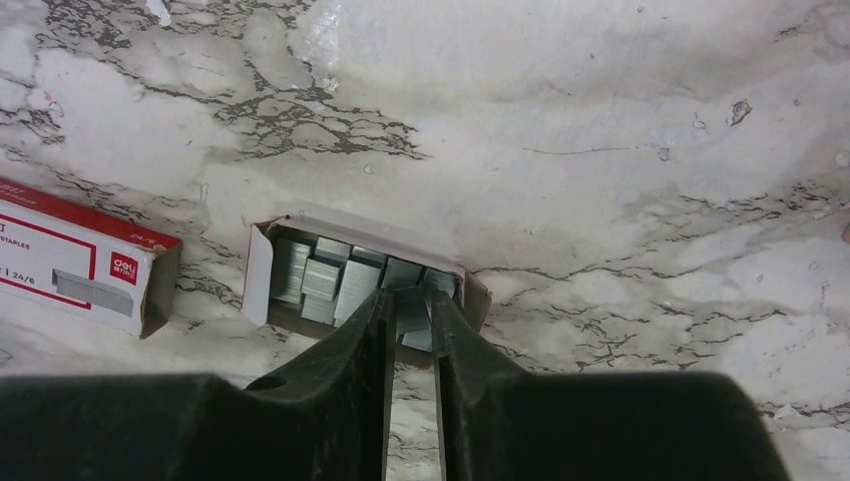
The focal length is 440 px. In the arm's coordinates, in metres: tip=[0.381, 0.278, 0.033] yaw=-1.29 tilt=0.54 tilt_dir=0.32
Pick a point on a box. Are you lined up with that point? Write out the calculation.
Box: at (86, 263)
Spot straight below the gripper: (412, 292)
Error right in the picture ≈ -0.110 m
Error up in the picture ≈ 0.014 m
Picture right, in the arm's axes = (cos(yaw), sin(yaw)) = (cos(-1.29), sin(-1.29)) = (0.277, -0.961)
Picture up, in the arm's axes = (-sin(yaw), cos(yaw)) = (0.961, 0.277)
Move = error right × picture right + error up × picture up = -0.110 × (0.277, -0.961) + 0.014 × (0.961, 0.277) = (-0.017, 0.110) m
New position = tip + move = (0.381, 0.278) + (-0.017, 0.110) = (0.364, 0.388) m
Distance to move = √((-0.017)² + 0.110²) = 0.111 m
Lined up (within 0.02 m)? 0.111 ≥ 0.02, so no
